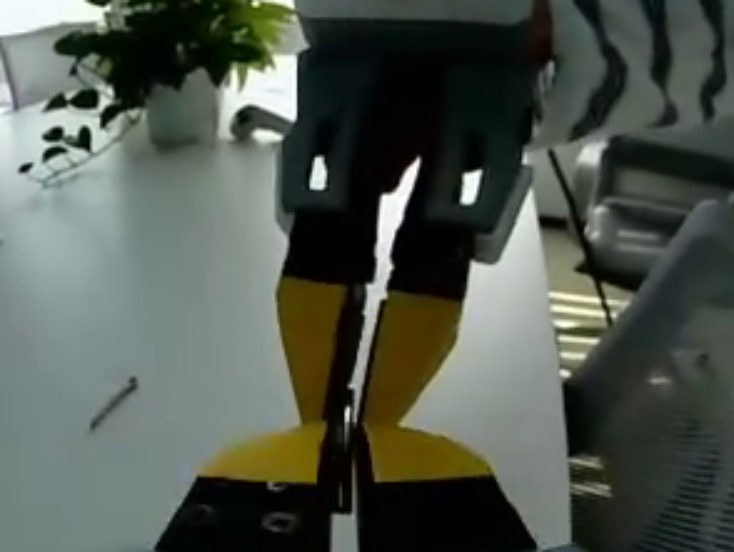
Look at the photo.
the loose cotter pin near <113, 400> camera depth (centimeters):
31
the spot at <562, 68> vs the spot at <480, 313> farther:
spot at <480, 313>
the spot at <153, 500> distance to camera (centimeters):
25
estimated depth of the spot at <717, 66> (centimeters):
24
the spot at <715, 138> depth value (centimeters):
126
the spot at <495, 268> distance to camera (centimeters):
50
the spot at <515, 238> z-depth (centimeters):
56
distance from the spot at <717, 66> to the spot at <495, 268> (centimeters):
29
